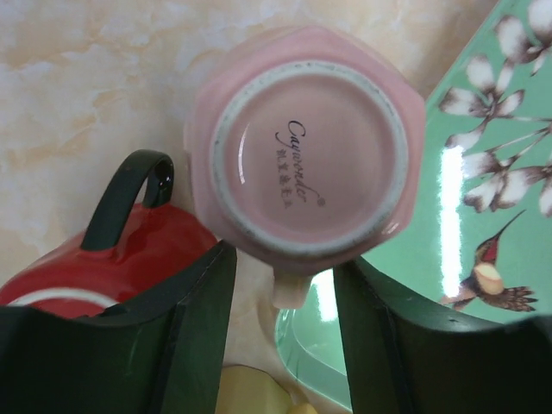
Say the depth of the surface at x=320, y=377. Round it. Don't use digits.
twenty-two centimetres
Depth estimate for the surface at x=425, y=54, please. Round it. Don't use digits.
eighteen centimetres
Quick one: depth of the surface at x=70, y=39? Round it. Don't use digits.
seventeen centimetres
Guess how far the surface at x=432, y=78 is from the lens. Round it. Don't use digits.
eighteen centimetres
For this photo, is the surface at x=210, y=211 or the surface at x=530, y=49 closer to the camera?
the surface at x=210, y=211
